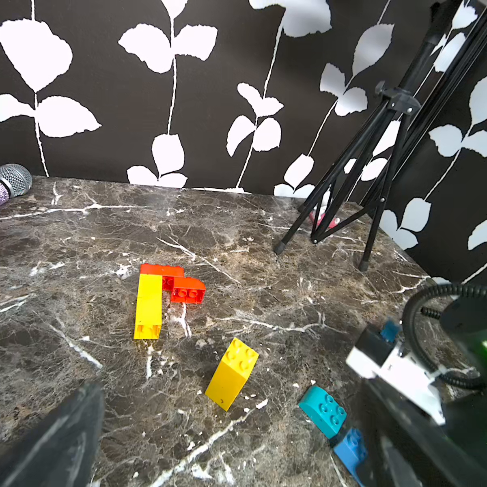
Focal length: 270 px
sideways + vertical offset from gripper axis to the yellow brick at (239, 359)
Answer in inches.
You'd move 0.6 in right and 5.8 in down.
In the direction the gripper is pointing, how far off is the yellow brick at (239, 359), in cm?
13.8 cm ahead.
